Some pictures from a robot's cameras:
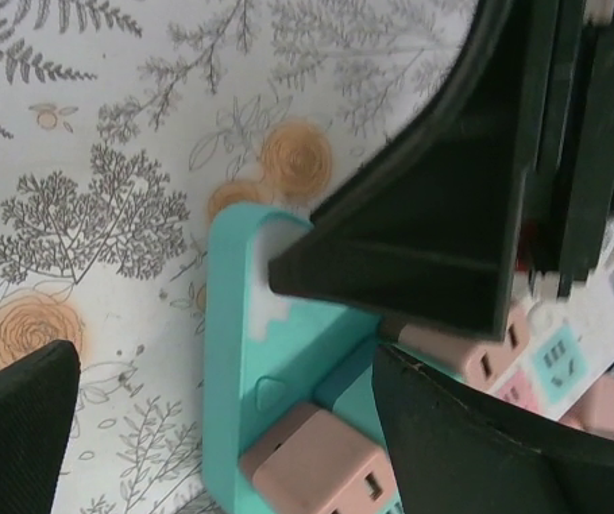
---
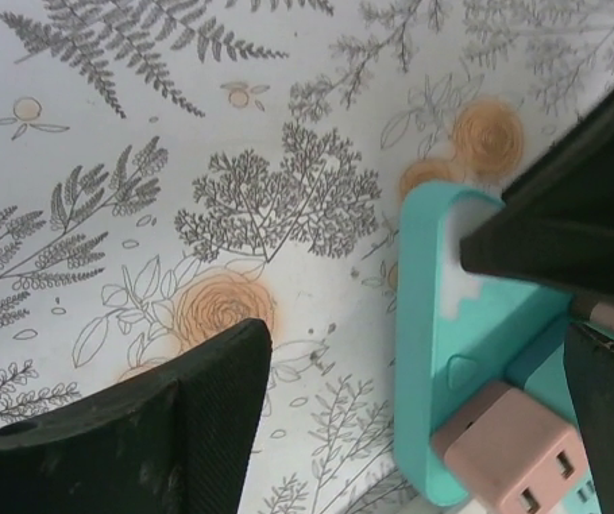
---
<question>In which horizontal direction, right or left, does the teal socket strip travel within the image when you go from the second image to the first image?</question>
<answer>left</answer>
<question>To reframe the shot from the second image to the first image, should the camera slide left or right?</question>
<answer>right</answer>
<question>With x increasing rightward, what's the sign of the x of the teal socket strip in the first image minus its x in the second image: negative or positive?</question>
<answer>negative</answer>
